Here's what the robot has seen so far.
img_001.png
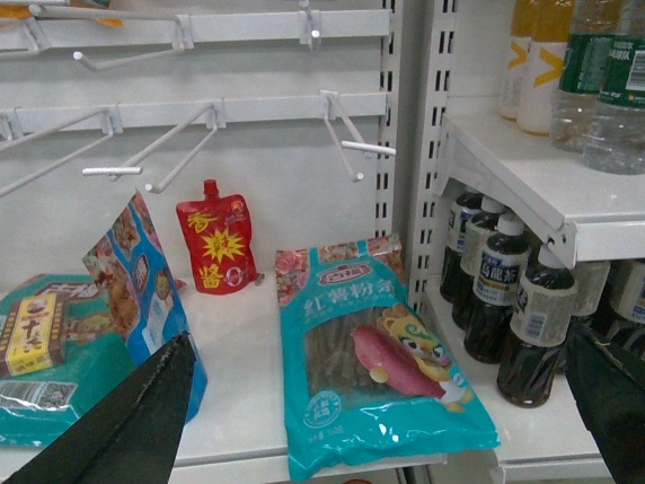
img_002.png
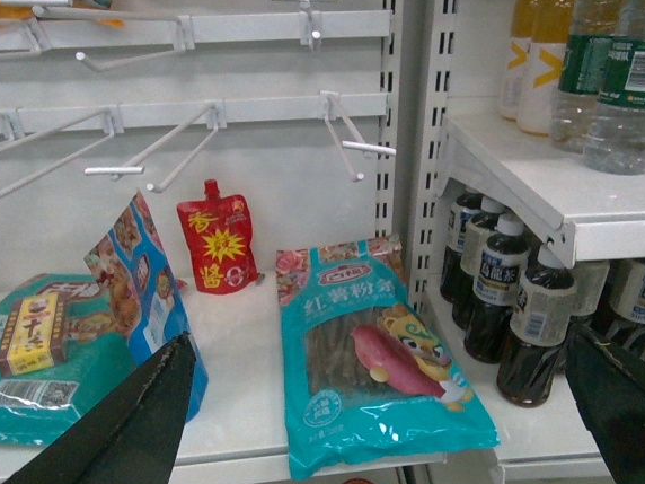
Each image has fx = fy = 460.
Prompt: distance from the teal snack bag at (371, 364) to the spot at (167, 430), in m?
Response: 0.425

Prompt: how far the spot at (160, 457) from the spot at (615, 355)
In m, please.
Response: 0.088

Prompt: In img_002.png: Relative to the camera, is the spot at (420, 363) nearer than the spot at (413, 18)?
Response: yes

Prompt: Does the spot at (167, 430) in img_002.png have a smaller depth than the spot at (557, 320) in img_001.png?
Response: yes

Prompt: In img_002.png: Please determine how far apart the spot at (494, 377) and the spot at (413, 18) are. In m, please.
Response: 0.501

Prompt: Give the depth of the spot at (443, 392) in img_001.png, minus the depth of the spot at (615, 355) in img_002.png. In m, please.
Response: 0.381

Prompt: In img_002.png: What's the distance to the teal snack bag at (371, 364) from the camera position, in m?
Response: 0.490

